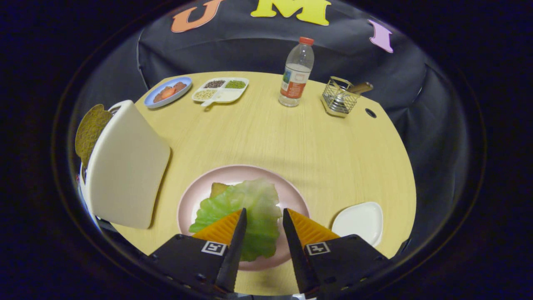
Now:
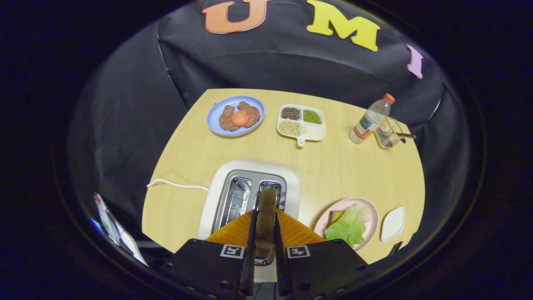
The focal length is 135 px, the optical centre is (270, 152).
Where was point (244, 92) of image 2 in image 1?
[188, 75]
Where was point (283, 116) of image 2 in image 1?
[205, 86]
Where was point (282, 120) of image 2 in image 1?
[202, 89]
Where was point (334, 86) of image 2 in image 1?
[282, 63]
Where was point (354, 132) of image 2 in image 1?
[280, 93]
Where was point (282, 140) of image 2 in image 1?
[194, 105]
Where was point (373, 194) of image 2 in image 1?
[310, 172]
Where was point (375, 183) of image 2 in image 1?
[315, 156]
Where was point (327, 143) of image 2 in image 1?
[243, 105]
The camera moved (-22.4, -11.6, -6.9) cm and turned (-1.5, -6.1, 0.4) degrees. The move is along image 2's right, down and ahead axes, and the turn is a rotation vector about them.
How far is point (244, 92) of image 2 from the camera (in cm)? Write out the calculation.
Same point in image 1: (188, 75)
Lens distortion: too large to triangulate
Estimated depth ≈ 54.1 cm
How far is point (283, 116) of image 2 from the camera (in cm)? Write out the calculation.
Same point in image 1: (205, 86)
Lens distortion: too large to triangulate
Estimated depth ≈ 43.6 cm
